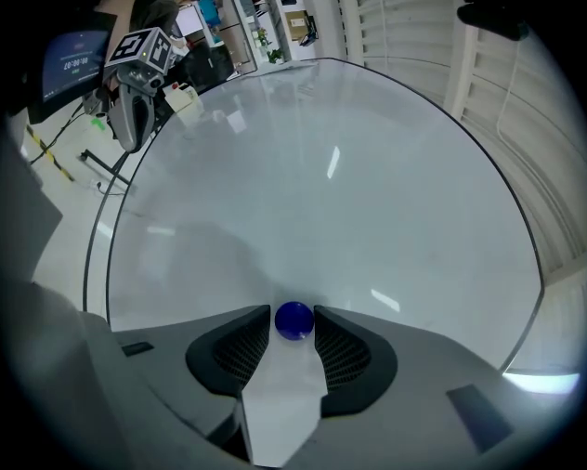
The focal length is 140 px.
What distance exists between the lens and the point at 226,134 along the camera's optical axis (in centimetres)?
23.8

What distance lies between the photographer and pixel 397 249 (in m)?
0.124

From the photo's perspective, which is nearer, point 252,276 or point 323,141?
point 252,276

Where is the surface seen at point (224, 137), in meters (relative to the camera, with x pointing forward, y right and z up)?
(0.234, -0.140, 0.196)

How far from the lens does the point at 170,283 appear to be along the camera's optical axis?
0.498ft

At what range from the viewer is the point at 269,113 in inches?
9.40

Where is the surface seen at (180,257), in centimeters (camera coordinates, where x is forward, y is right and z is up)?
(16.1, -15.4, -3.1)

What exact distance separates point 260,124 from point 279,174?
14.9cm

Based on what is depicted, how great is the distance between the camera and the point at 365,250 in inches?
5.08

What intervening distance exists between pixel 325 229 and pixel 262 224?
0.070m

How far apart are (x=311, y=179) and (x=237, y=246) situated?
118 mm

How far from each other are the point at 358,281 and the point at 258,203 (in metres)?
0.139

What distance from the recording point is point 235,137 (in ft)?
0.741

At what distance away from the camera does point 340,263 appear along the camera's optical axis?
0.129 meters

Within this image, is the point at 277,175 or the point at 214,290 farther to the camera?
the point at 277,175

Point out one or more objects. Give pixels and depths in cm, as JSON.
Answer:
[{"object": "whiteboard", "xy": [350, 183], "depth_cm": 15.5}, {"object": "small blue round magnet", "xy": [295, 319], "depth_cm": 9.6}]

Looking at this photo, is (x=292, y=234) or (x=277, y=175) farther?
(x=277, y=175)

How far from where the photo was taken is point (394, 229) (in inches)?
5.13
